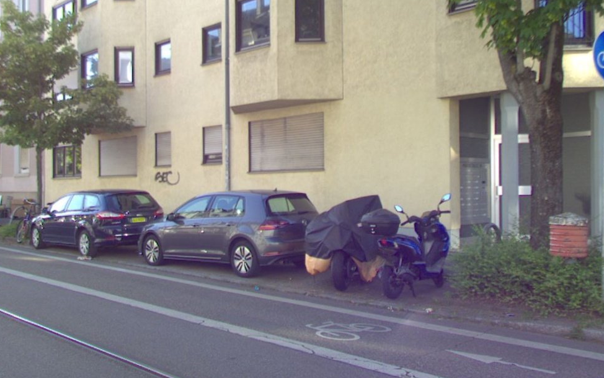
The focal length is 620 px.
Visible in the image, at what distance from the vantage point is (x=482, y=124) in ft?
42.4

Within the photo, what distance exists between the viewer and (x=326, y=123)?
1391 cm

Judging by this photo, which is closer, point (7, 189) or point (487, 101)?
point (487, 101)

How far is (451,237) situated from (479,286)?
1464mm

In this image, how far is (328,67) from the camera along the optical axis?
44.5ft

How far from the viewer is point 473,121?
12642mm

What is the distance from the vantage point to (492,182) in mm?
13046

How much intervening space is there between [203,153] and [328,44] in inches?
205

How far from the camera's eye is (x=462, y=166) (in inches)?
476

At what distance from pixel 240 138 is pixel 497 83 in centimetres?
695

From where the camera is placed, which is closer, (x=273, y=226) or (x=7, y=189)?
(x=273, y=226)

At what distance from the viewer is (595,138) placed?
1117 centimetres

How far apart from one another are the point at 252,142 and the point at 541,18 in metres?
9.45

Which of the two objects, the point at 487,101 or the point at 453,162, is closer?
the point at 453,162

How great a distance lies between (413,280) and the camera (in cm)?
810

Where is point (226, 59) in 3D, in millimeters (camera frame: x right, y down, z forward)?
(-1989, -3306, 16095)

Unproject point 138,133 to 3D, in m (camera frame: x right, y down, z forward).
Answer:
(-5.24, -1.73, 19.33)

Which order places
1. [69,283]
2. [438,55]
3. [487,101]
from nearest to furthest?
[69,283]
[438,55]
[487,101]

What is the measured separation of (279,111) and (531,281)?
8.66 meters

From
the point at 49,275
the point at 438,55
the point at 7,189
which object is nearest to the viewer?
the point at 49,275

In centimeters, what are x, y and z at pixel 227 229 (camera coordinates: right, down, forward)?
(-130, 67, 1059)

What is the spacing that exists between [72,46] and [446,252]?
1463 cm

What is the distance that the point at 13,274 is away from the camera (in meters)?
10.6
